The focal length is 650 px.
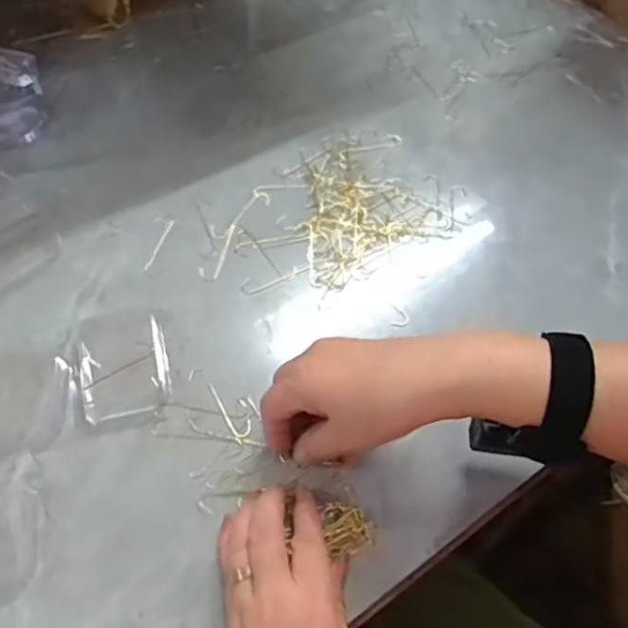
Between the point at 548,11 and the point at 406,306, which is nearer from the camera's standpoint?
the point at 406,306

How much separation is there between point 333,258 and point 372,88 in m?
0.223

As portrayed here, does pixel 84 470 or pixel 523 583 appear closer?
pixel 84 470

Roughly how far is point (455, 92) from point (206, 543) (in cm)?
49.8

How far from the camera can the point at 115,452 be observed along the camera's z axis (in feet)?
1.400

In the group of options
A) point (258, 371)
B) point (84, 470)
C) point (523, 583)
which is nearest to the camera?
point (84, 470)

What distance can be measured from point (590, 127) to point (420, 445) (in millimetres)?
371

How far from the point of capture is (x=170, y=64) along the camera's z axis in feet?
2.175

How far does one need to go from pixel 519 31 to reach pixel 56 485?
26.14 inches

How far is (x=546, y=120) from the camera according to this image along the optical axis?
65.2 centimetres

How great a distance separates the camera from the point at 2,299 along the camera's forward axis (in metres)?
0.482

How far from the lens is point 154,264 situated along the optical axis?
0.513 metres

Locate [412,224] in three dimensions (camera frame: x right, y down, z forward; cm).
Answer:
(8.5, -7.7, 55.9)

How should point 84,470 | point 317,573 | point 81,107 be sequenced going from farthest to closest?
point 81,107 > point 84,470 > point 317,573

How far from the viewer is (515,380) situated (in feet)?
1.079

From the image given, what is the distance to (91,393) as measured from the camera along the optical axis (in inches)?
17.81

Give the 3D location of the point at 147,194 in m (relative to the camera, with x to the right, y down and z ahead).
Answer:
(-0.142, -0.102, 0.555)

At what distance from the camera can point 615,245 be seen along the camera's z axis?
56.5 centimetres

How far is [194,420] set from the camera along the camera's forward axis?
0.445 metres

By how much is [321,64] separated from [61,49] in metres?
0.261

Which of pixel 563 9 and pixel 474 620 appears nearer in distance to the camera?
pixel 474 620

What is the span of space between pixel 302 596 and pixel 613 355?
8.05 inches

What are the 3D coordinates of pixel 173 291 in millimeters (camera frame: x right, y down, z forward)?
(-108, -18, 501)
